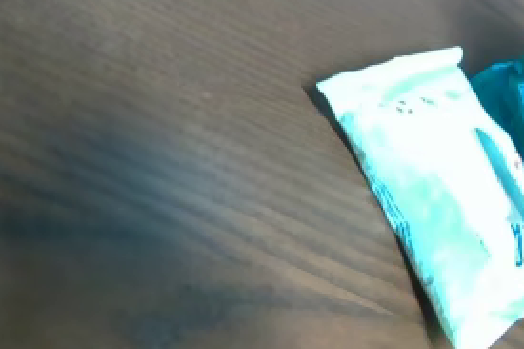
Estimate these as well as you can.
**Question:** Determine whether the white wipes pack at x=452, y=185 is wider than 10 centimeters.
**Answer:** no

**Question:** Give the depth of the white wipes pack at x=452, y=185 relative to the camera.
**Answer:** I'd say 24 centimeters.

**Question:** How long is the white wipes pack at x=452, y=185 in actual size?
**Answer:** Best guess, 12 centimeters.

